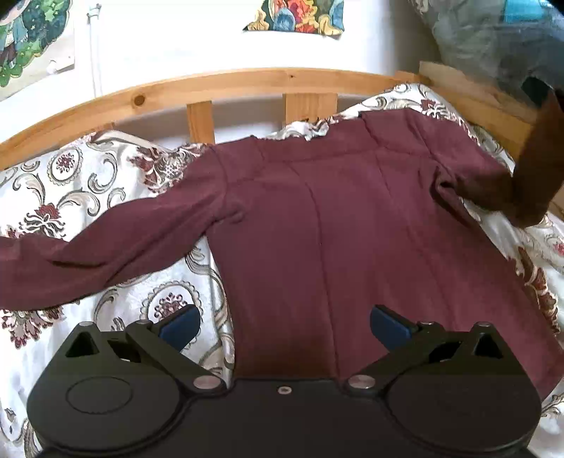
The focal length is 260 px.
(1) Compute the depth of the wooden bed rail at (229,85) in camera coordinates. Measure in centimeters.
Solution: 40.7 cm
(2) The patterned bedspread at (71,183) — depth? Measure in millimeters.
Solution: 290 mm
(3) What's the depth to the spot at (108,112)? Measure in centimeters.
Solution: 34.5 cm
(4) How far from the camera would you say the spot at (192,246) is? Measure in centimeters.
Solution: 29.7 cm
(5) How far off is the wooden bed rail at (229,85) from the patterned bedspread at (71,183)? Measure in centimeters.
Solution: 31.7 cm
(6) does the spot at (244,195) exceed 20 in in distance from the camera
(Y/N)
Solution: N
